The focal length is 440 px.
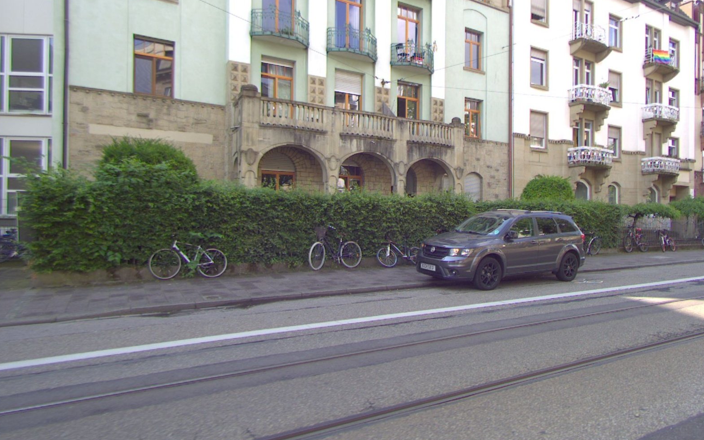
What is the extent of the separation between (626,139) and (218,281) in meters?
29.9

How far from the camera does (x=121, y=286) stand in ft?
28.7

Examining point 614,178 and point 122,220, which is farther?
point 614,178

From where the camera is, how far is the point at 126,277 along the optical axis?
31.6ft

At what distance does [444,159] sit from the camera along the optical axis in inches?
747

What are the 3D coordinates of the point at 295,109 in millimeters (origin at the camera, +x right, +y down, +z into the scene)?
(-2231, -4228, 17461)

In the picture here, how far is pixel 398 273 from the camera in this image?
10.8m

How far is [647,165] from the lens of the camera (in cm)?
2885

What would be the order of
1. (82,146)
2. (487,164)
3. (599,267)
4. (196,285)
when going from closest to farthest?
(196,285) → (599,267) → (82,146) → (487,164)

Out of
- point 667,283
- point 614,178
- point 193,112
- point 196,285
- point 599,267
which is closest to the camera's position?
point 196,285

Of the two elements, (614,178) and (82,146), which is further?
(614,178)

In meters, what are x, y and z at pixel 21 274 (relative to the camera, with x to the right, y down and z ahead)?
(-7.52, 1.18, 10.36)

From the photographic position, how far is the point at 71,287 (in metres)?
8.68

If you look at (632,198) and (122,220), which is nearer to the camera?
(122,220)

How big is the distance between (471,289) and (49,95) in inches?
669

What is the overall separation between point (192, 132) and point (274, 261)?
286 inches

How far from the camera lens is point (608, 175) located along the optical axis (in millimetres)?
28112

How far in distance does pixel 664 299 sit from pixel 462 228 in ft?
13.5

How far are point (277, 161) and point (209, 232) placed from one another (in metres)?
7.05

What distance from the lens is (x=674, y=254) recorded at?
16565mm

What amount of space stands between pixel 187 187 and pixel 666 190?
35589 mm

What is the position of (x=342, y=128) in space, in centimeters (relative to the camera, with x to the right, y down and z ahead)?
(-35, -335, 1669)

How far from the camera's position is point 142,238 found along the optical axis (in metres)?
9.96
